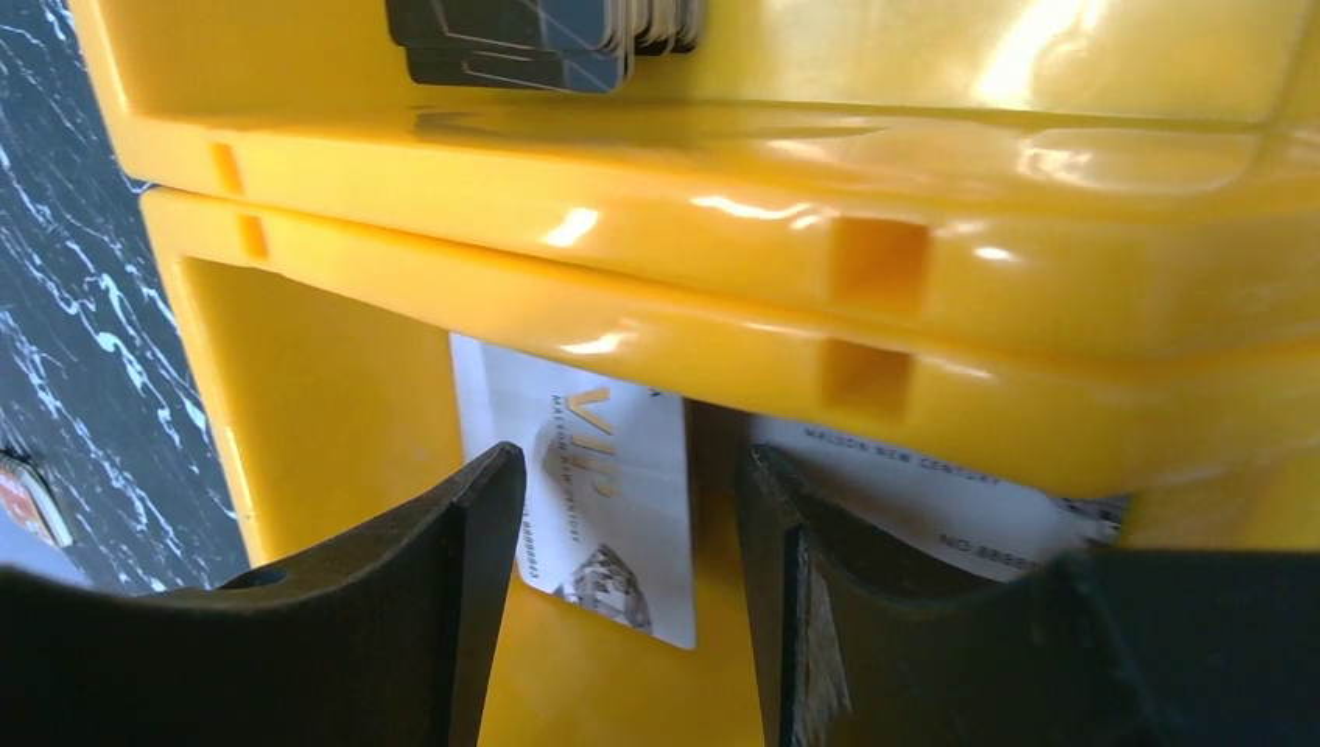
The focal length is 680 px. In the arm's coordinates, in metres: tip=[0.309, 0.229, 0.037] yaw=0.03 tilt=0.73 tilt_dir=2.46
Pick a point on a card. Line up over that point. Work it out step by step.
Card: pixel (598, 428)
Where the gripper would land: (625, 460)
Error right in the image ≈ -0.003 m
Error up in the image ≈ 0.008 m
Image right, in the arm's axes = (cos(yaw), sin(yaw)) = (cos(0.03), sin(0.03)) = (1.000, 0.030)
Image up, in the arm's axes = (-sin(yaw), cos(yaw)) = (-0.030, 1.000)
Move = error right × image right + error up × image up = -0.003 × (1.000, 0.030) + 0.008 × (-0.030, 1.000) = (-0.003, 0.008) m
New position = tip + move = (0.309, 0.229) + (-0.003, 0.008) = (0.306, 0.237) m
Distance to move = √((-0.003)² + 0.008²) = 0.009 m
Lined up before the move (within 0.02 m)? 0.009 < 0.02, so yes
